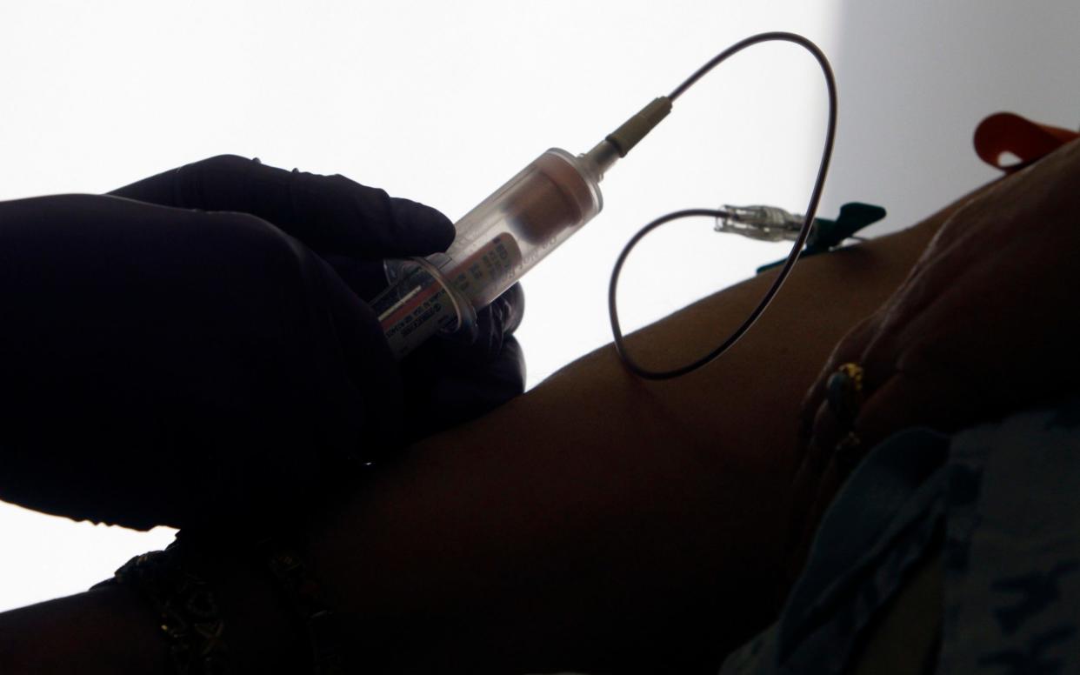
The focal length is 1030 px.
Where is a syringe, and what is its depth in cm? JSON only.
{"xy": [503, 239], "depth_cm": 32.8}
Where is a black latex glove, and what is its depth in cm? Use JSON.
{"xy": [357, 263], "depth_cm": 35.1}
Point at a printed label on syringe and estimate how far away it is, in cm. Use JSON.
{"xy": [438, 300], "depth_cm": 32.3}
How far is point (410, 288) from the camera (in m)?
0.326
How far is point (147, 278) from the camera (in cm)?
26.7
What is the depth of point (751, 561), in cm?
31.4
